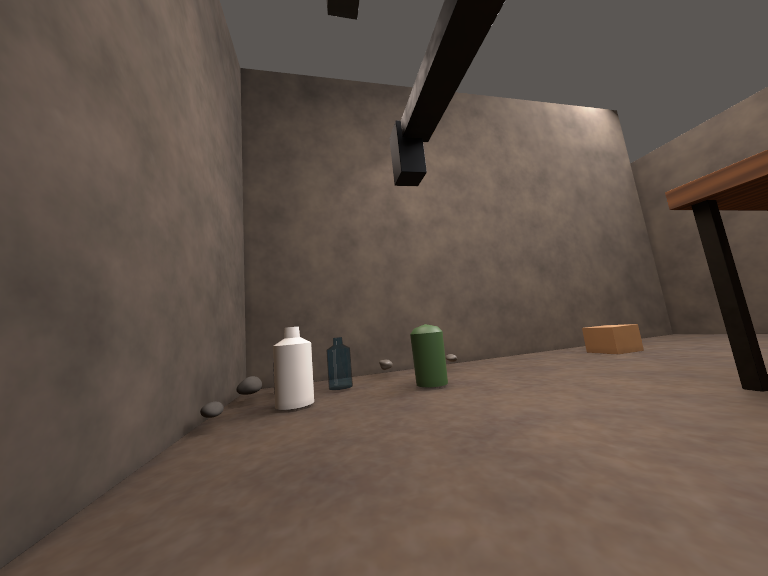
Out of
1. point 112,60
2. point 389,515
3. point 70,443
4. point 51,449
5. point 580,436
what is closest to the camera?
point 389,515

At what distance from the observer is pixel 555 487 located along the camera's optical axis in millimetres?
545

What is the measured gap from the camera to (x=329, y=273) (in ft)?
7.40

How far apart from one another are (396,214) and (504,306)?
4.298ft

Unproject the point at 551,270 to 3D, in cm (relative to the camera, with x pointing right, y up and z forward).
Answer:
(166.8, 17.4, 273.9)

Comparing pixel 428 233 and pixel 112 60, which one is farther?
pixel 428 233

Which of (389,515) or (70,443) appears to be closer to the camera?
(389,515)

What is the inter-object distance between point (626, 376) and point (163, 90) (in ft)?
7.94

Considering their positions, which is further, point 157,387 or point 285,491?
point 157,387

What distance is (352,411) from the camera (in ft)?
3.97

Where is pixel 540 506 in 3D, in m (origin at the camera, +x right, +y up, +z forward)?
(0.282, -0.394, 0.495)

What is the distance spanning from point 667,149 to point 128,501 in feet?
15.33

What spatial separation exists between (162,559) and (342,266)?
6.359ft

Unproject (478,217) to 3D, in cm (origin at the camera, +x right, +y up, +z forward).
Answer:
(91.3, 68.1, 265.8)

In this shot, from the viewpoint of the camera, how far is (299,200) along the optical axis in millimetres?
2304

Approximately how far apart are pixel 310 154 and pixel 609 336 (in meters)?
2.81

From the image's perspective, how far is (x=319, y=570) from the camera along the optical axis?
0.41m

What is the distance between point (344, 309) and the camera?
7.326 ft

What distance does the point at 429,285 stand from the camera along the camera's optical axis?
2.43 meters

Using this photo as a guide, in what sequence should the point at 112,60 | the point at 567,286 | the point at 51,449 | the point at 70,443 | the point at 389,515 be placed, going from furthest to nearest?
1. the point at 567,286
2. the point at 112,60
3. the point at 70,443
4. the point at 51,449
5. the point at 389,515

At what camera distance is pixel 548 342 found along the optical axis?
259.3 cm

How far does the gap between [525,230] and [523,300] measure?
714 mm

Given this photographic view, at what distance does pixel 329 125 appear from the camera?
2480mm
